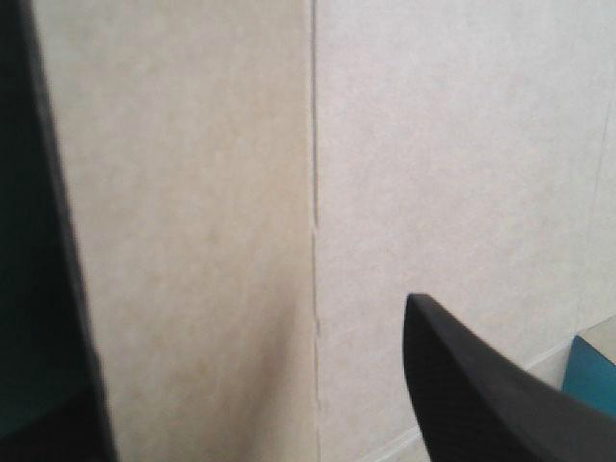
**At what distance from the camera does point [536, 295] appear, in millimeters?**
255 millimeters

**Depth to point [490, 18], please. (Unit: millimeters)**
186 millimeters

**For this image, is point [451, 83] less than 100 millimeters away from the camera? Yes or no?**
No

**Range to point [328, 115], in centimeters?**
15.6 centimeters

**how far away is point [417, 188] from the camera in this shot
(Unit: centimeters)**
18.7 centimeters

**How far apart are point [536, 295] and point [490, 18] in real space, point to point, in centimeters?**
14.8 centimeters

